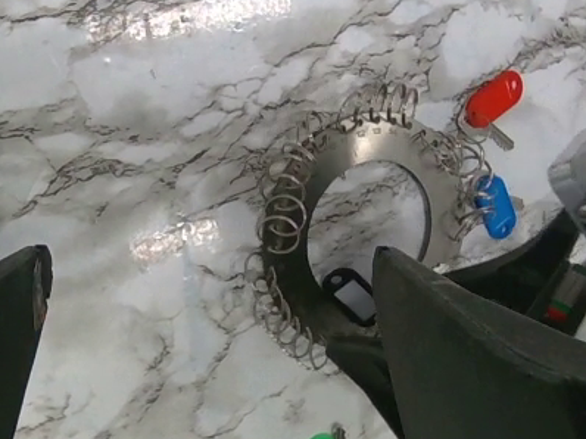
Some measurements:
(1) If the camera pans left, does the red key at [489, 99] leave the frame earlier or later than whatever is at the centre right now?
Solution: Earlier.
(2) If the next step is grabbing the red key at [489, 99], which way, right or left in the camera image, should the gripper head?
Solution: Right.
(3) Suppose the lens faces north horizontally: is the blue key at [495, 206] more to the west or east of the image centre?
Solution: East.
(4) If the camera wanted to lean toward the blue key at [495, 206], which way would it lean, left or right?
Solution: Right.
